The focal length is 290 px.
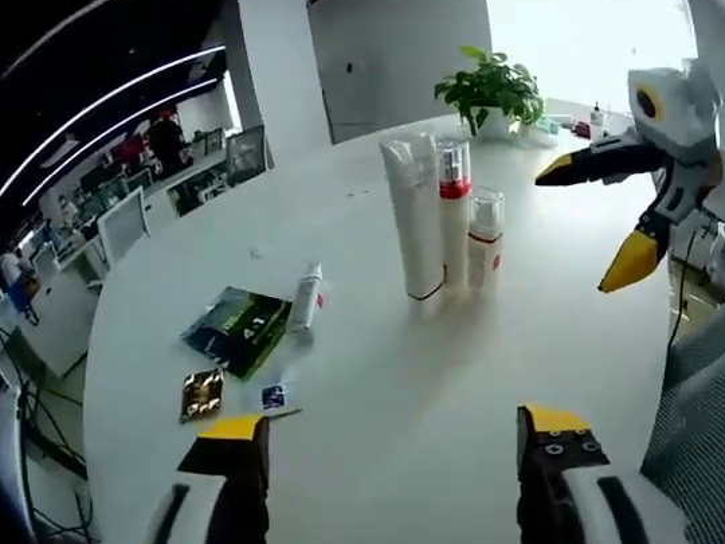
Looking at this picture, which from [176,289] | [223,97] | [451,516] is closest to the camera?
[451,516]

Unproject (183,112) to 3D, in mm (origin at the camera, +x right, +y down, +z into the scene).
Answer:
(-2560, -2219, 2902)

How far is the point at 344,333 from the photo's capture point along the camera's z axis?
11.71 inches

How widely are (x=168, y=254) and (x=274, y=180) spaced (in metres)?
0.41

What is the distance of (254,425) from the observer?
93 millimetres

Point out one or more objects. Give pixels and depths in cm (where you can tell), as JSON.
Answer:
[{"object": "dark green packet", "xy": [236, 329], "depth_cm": 33.2}, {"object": "potted plant", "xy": [493, 92], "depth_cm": 71.2}, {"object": "clear cap", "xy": [489, 210]}, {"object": "small card", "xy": [275, 396], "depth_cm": 24.8}, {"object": "gold sachet", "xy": [202, 392], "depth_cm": 26.2}, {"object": "small white tube", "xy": [306, 296], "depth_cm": 31.5}]

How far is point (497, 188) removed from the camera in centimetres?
51.5

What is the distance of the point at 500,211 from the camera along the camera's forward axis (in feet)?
0.77

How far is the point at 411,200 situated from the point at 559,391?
207 millimetres

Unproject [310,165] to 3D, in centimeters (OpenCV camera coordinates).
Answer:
(-17.9, -35.6, 90.1)

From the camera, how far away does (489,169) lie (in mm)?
608

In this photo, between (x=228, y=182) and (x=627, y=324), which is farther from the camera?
(x=228, y=182)

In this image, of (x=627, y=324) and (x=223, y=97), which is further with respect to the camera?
(x=223, y=97)

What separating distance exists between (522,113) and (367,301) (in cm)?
90.1

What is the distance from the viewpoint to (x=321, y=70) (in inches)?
114.84

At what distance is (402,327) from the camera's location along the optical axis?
11.35 inches

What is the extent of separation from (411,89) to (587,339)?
9.539 ft

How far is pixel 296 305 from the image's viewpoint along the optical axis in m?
0.31
